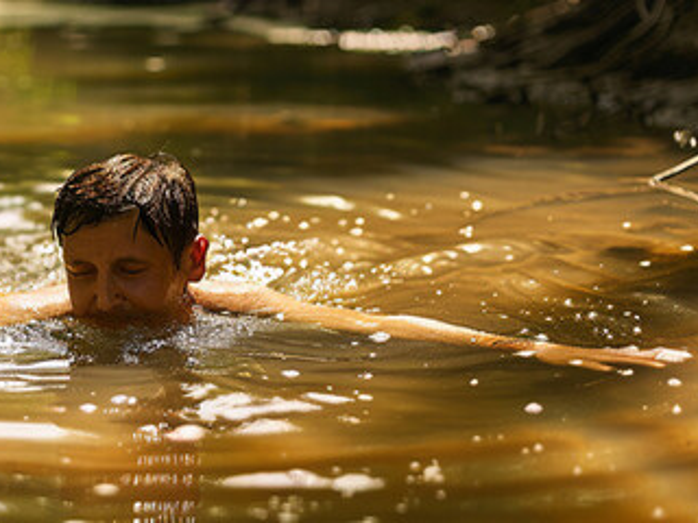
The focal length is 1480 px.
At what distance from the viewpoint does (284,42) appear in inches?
599

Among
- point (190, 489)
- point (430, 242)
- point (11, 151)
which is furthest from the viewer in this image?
point (11, 151)

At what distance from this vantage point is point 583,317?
4.05 metres

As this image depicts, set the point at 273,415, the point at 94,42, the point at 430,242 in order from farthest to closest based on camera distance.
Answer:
the point at 94,42
the point at 430,242
the point at 273,415

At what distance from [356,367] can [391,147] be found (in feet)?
13.0

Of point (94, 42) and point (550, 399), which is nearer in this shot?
point (550, 399)

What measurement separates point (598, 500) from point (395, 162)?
14.2 feet

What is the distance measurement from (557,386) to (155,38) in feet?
42.9

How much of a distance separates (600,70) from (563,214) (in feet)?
14.4

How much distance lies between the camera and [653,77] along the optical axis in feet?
30.3

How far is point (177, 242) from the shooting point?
380 centimetres

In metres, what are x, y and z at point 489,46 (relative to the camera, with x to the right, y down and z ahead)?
(1.05, -1.63, 11.42)

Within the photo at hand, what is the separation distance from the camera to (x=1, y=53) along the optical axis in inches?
508

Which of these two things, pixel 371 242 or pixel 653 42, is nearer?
pixel 371 242

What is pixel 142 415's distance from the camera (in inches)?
119

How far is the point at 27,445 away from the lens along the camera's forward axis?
110 inches

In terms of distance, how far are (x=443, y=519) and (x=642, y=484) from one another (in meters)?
0.41

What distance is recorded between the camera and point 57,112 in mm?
8500

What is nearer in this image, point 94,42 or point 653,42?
point 653,42

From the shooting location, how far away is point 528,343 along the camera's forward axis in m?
3.58

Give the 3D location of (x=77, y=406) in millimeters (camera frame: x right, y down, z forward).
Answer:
(-571, 307, 3073)

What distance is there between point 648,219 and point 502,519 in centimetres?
313

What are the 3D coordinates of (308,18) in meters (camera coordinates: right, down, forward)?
(-0.52, -3.09, 18.87)
